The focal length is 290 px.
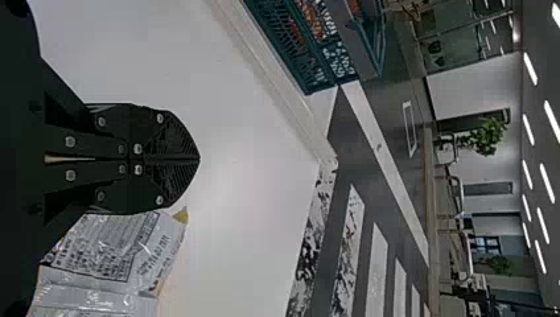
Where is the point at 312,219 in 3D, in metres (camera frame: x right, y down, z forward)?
(0.202, 0.454, 2.080)

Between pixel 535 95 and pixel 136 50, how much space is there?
9675 mm

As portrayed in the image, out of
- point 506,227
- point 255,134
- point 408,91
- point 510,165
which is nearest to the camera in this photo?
point 255,134

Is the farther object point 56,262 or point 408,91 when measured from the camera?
point 408,91

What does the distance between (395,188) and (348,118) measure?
1861 mm

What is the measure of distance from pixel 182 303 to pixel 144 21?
0.32 metres

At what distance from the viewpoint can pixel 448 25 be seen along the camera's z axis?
766.6 cm

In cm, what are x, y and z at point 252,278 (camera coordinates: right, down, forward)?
(-4.4, 17.0, 40.2)

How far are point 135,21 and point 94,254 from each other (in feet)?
0.79

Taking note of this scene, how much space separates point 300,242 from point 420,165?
6744 millimetres

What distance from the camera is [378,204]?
346.7 centimetres

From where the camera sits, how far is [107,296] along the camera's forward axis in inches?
9.63

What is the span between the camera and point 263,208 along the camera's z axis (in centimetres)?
44.6

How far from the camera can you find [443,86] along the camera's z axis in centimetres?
882.9

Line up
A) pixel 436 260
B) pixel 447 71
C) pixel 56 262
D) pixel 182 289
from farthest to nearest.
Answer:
pixel 447 71 > pixel 436 260 > pixel 182 289 > pixel 56 262

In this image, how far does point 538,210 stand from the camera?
8.86m

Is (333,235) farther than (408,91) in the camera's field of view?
No

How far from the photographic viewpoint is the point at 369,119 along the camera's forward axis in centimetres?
365.2

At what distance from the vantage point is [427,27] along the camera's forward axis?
7.83 metres

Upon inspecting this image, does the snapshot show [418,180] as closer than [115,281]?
No

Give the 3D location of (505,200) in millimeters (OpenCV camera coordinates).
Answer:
(8808, 1713, 11346)

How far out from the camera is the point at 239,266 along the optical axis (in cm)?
38.7

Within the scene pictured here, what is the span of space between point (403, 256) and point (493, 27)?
22.806ft
